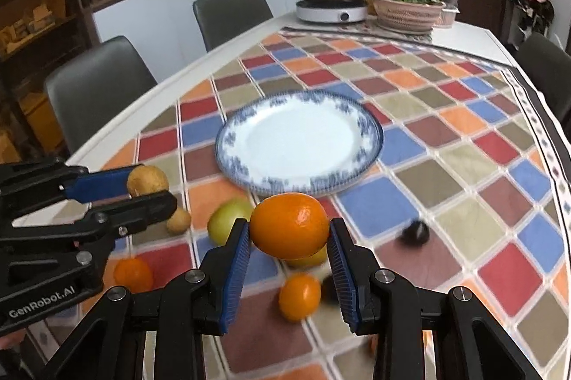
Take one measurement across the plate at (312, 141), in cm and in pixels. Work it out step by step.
True size ≈ 21.2 cm
Edge pixels: (215, 143), (382, 142)
Apparent size = √((382 − 215)² + (143 − 142)²) = 167 px
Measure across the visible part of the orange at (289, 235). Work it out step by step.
True size ≈ 2.9 cm
Edge pixels: (284, 193), (293, 259)
Apparent size = √((293 − 284)² + (259 − 193)²) = 67 px
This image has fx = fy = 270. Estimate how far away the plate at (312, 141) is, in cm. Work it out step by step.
Depth = focal length × true size ÷ apparent size = 270 × 21.2 ÷ 167 = 34.3 cm
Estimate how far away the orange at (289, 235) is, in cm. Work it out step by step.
Depth = focal length × true size ÷ apparent size = 270 × 2.9 ÷ 67 = 11.7 cm
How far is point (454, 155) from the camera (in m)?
0.305
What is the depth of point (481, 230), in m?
0.219
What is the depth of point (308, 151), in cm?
33.3
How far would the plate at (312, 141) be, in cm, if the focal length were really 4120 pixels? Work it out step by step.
Depth = focal length × true size ÷ apparent size = 4120 × 21.2 ÷ 167 = 523.0 cm
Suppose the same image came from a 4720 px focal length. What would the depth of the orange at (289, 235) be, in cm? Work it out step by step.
Depth = focal length × true size ÷ apparent size = 4720 × 2.9 ÷ 67 = 204.3 cm
